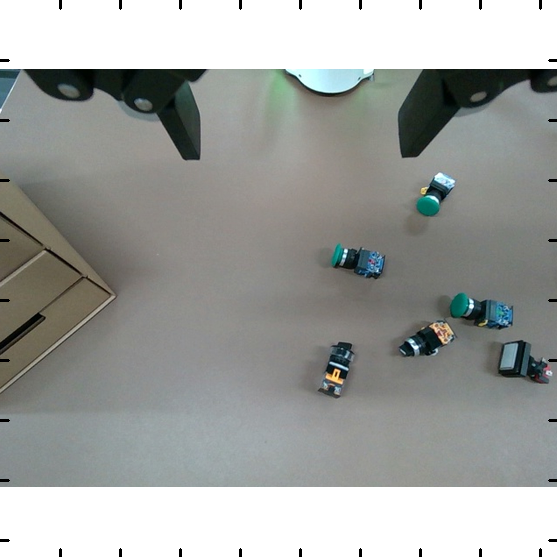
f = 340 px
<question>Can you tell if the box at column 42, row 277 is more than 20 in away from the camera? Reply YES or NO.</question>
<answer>NO.</answer>
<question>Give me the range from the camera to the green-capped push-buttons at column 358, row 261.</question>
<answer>I'd estimate 20.9 in.</answer>
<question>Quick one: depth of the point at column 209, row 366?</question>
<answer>I'd say 19.4 in.</answer>
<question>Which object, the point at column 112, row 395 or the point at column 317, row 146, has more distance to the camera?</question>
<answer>The point at column 317, row 146, I'd say.</answer>
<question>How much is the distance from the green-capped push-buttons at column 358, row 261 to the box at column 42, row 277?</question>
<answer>~16.8 in</answer>
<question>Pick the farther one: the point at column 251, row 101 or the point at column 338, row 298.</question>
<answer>The point at column 251, row 101, I'd say.</answer>
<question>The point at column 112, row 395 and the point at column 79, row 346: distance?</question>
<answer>I get 3.7 in.</answer>
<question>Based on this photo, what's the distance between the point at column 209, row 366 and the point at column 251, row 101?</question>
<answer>~21.0 in</answer>
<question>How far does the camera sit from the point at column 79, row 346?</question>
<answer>About 19.8 in from the camera.</answer>
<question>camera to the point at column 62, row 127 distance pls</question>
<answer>26.3 in, roughly.</answer>
